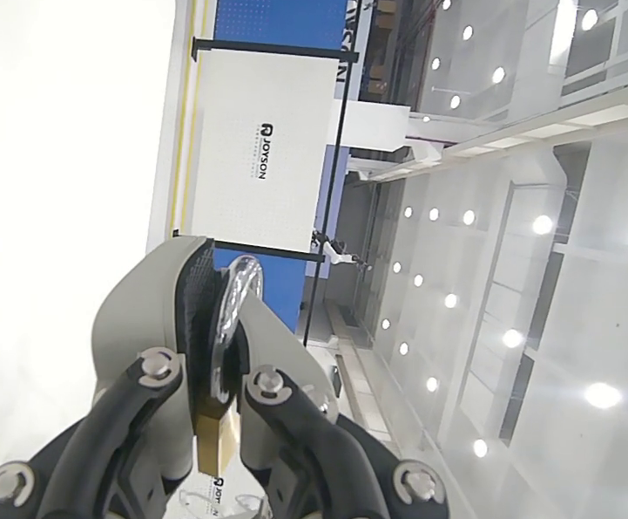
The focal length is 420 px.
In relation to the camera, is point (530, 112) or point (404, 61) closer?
point (530, 112)

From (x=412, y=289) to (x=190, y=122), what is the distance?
6242 mm

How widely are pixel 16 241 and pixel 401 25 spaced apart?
9533 mm

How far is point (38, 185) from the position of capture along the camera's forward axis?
31.2cm

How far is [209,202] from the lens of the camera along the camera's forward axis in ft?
10.821

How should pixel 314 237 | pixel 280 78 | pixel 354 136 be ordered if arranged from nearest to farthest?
1. pixel 280 78
2. pixel 314 237
3. pixel 354 136

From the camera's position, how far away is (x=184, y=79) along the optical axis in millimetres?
2996

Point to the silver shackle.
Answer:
(241, 291)

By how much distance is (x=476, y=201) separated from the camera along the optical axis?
743.8cm

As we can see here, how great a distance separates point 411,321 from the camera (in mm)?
8446

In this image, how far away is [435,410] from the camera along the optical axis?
7544 mm

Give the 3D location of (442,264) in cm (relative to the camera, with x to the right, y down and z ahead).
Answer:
(224.5, 10.5, 804.4)

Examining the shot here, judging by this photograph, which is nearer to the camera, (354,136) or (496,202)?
(496,202)

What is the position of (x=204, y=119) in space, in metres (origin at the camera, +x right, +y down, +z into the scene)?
(-0.844, -1.096, 3.193)

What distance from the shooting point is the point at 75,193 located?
0.377 meters

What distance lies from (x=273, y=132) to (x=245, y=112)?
0.263 metres

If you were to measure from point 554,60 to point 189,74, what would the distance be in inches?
183.82

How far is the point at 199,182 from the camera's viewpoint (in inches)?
129.02
